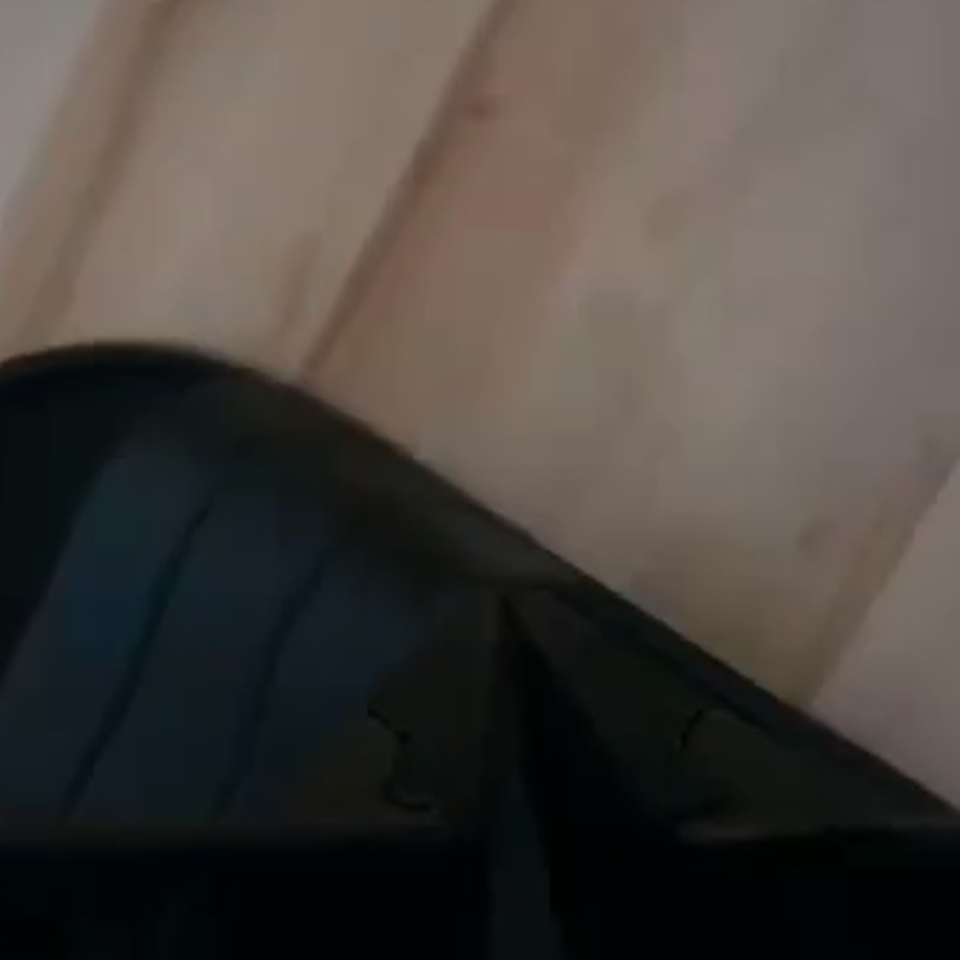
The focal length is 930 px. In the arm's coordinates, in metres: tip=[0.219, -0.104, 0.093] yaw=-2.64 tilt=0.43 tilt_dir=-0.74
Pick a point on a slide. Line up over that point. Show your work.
Slide: pixel (158, 642)
Spot straight below the gripper: (533, 586)
Error right in the image ≈ -0.068 m
Error up in the image ≈ -0.007 m
Image right, in the arm's axes = (cos(yaw), sin(yaw)) = (cos(-2.64), sin(-2.64)) = (-0.877, -0.481)
Image up, in the arm's axes = (-sin(yaw), cos(yaw)) = (0.481, -0.877)
Move = error right · image right + error up · image up = -0.068 · (-0.877, -0.481) + (-0.007) · (0.481, -0.877) = (0.056, 0.039) m
Target = tip + move = (0.219, -0.104) + (0.056, 0.039) = (0.275, -0.065) m
Distance to move = √(0.056² + 0.039²) = 0.068 m
Already lined up (within 0.02 m)? 0.068 ≥ 0.02, so no
